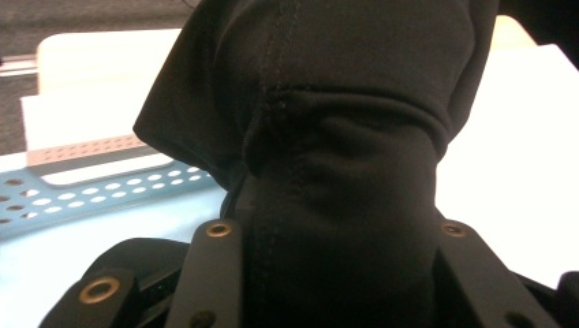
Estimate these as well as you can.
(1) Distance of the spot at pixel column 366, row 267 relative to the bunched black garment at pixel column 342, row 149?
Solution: My estimate is 2.5 centimeters.
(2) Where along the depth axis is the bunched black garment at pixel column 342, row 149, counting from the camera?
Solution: That's 6.5 centimeters.
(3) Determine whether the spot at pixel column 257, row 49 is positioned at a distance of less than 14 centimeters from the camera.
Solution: yes
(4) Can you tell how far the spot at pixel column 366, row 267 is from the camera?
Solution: 6.1 centimeters, roughly.
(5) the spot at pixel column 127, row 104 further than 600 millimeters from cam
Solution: no
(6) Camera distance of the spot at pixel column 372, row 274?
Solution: About 6.1 centimeters from the camera.
